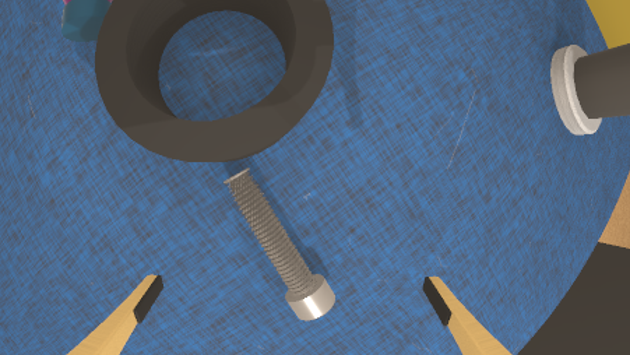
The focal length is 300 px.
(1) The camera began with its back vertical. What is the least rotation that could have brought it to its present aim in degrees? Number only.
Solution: 79
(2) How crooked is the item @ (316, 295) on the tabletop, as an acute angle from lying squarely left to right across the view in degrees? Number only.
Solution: 61
